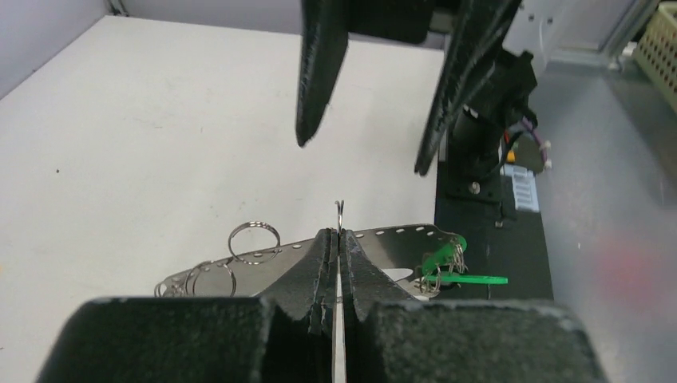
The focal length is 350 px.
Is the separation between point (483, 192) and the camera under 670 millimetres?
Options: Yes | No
Yes
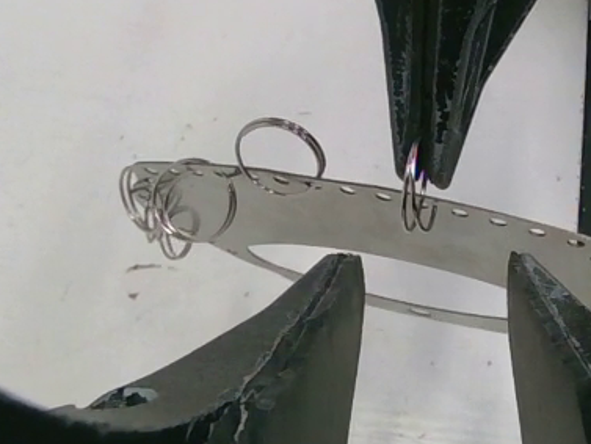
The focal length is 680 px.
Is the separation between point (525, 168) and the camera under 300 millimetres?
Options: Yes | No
No
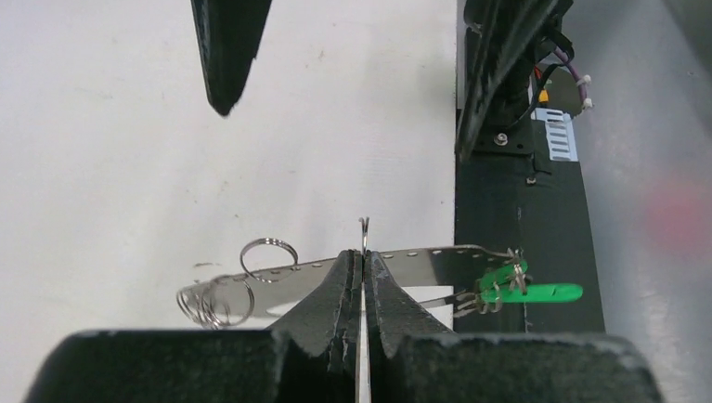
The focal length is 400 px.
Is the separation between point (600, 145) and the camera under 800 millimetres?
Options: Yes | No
Yes
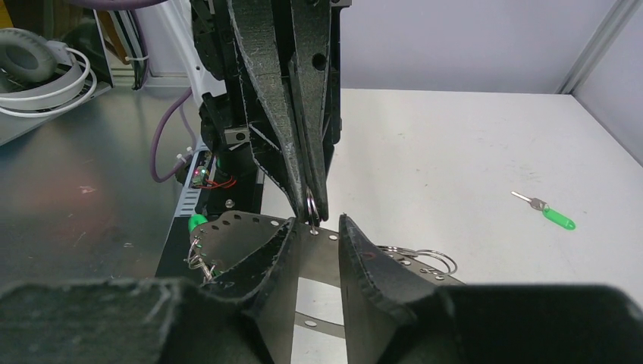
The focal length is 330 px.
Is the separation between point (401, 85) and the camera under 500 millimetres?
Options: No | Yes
No
